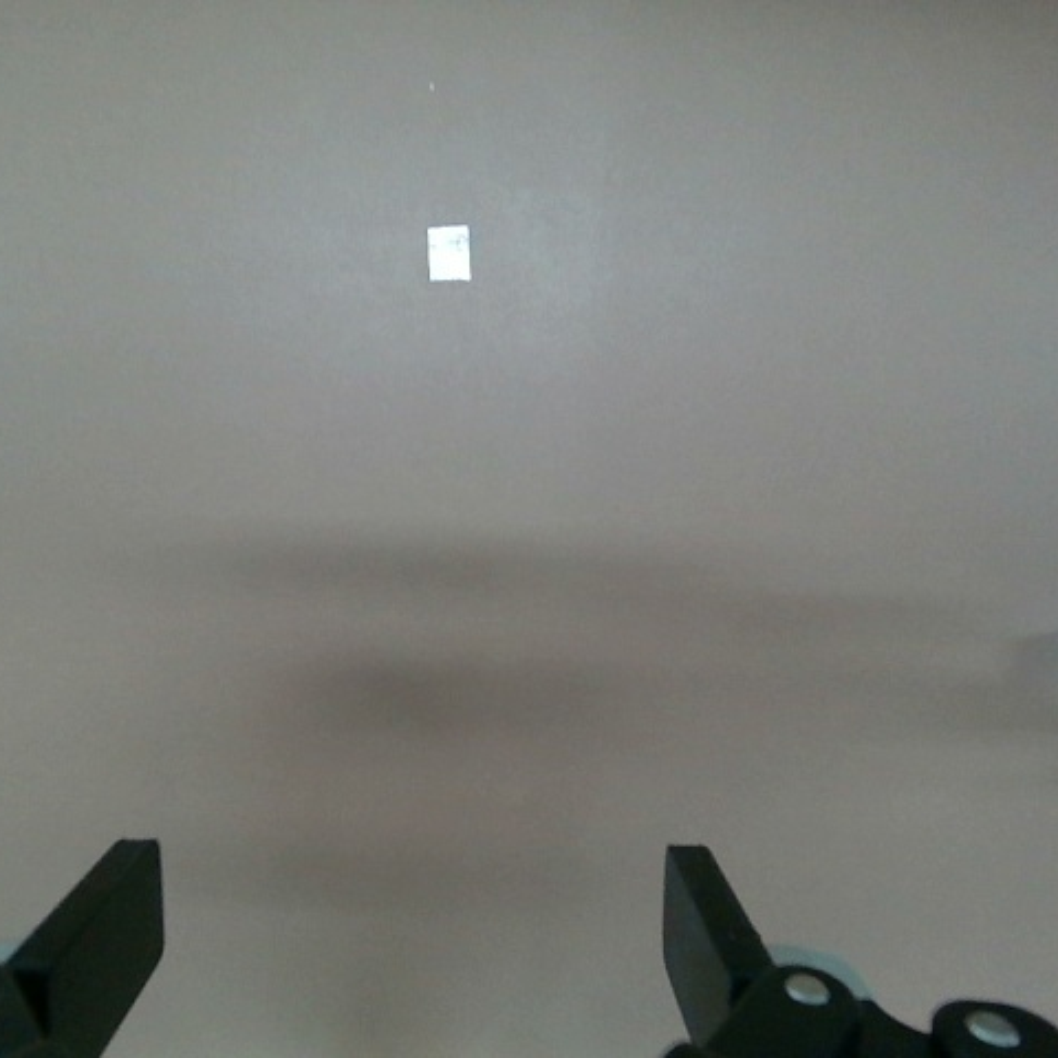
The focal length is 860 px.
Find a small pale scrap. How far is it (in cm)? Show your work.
Pixel: (450, 263)
Endpoints: (449, 225), (449, 281)
Size in pixels = 281 - 225 = 56 px
Real size ≈ 3.2 cm
Depth = focal length × real size / size in pixels = 860 × 3.2 / 56 = 49.1 cm
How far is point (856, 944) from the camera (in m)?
0.592
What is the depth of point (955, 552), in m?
0.535
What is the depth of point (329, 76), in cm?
48.3
